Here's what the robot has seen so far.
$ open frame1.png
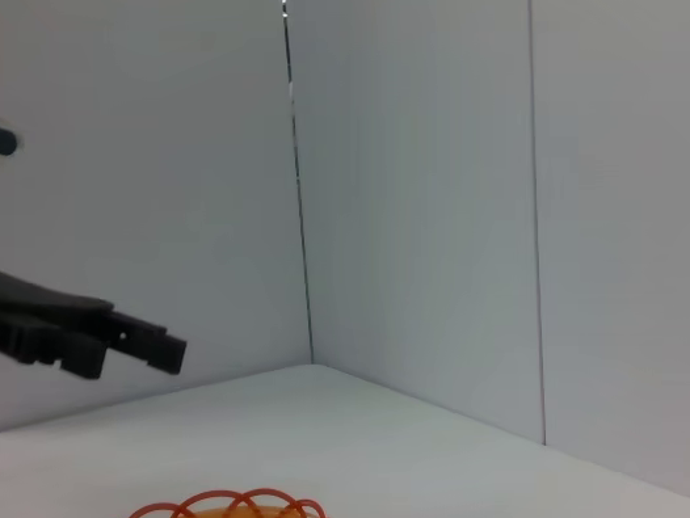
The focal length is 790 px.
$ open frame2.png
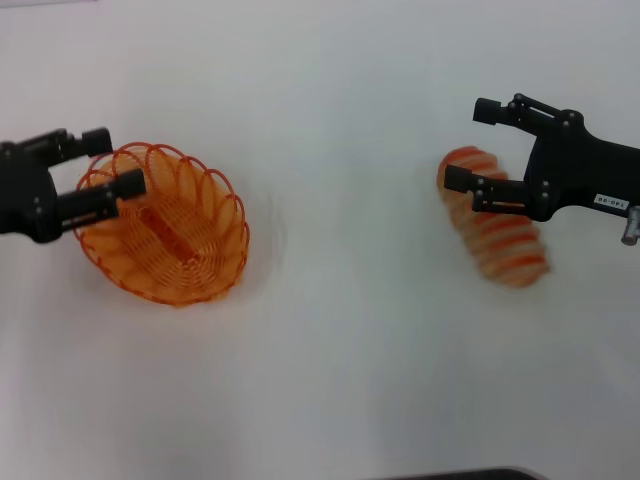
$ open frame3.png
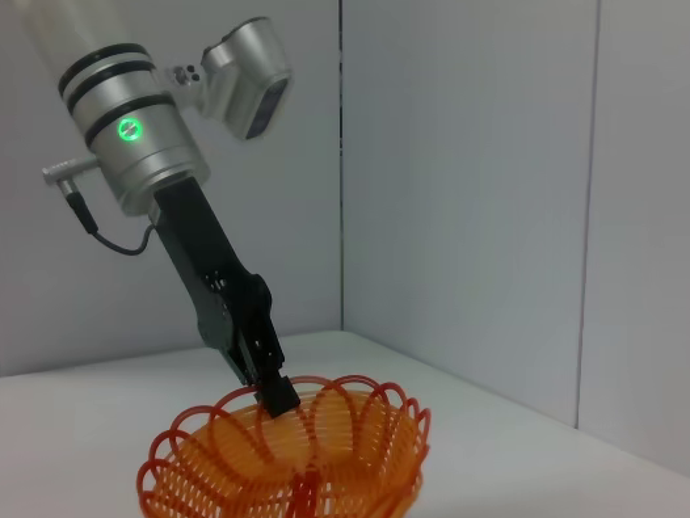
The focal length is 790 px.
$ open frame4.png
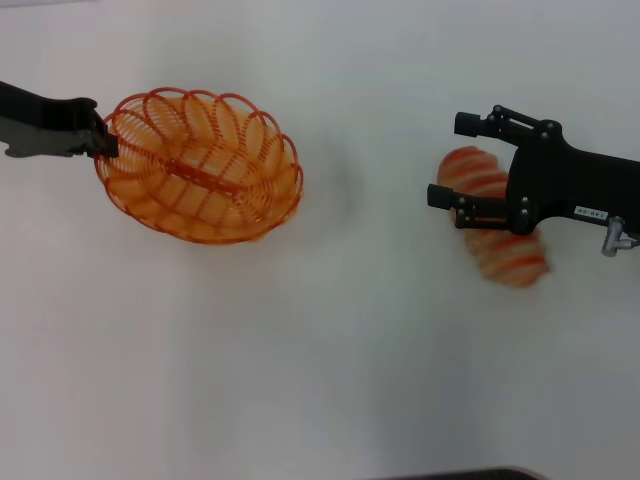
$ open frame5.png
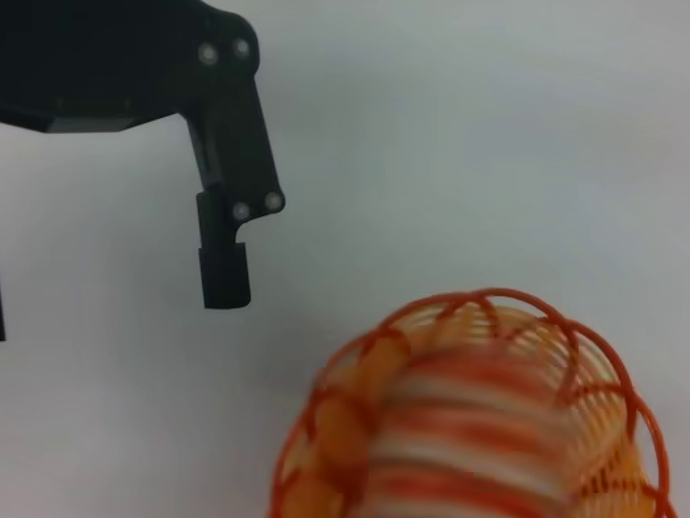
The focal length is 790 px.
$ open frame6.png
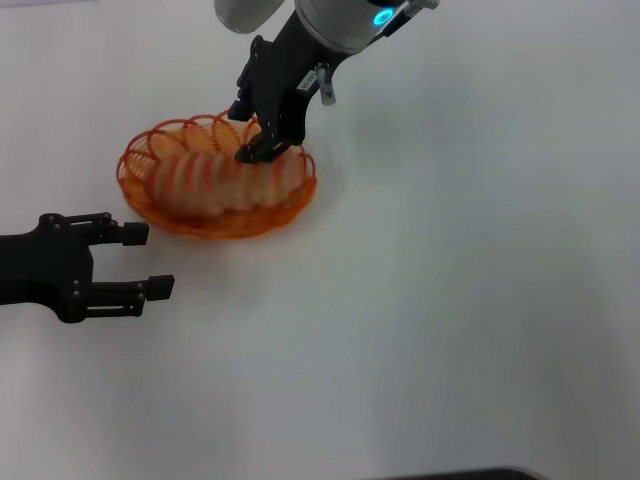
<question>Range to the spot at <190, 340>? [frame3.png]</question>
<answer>Roughly 924 mm from the viewpoint.</answer>
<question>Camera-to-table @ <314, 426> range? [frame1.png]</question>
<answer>Looks like 764 mm.</answer>
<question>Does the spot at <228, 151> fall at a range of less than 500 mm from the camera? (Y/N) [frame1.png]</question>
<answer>N</answer>
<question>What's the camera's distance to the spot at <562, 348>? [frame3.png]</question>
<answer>The depth is 662 mm.</answer>
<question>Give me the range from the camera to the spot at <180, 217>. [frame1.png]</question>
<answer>That's 923 mm.</answer>
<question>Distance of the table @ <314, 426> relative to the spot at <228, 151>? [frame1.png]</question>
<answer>I'd say 361 mm.</answer>
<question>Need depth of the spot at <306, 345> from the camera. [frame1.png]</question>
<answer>1022 mm.</answer>
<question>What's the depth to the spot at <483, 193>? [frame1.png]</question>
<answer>Close to 696 mm.</answer>
